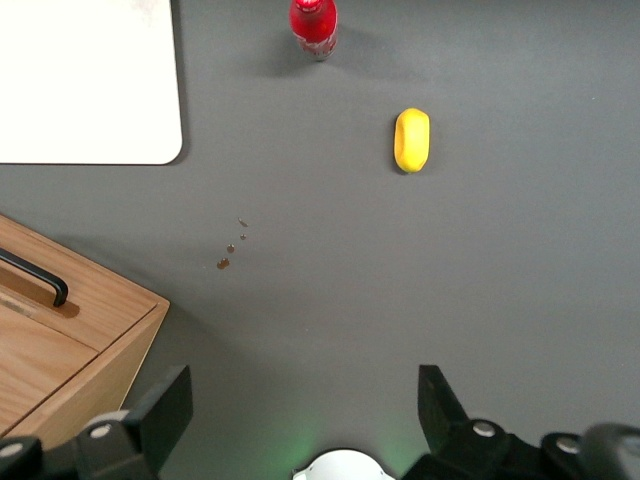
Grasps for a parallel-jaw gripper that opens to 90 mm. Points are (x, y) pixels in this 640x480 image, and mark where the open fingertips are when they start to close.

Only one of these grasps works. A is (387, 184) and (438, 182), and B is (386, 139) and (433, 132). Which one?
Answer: B

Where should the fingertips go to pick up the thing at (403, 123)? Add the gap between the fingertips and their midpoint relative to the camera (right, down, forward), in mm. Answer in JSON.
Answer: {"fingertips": [[387, 141], [432, 140]], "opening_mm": 61, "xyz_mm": [116, -136, 524]}

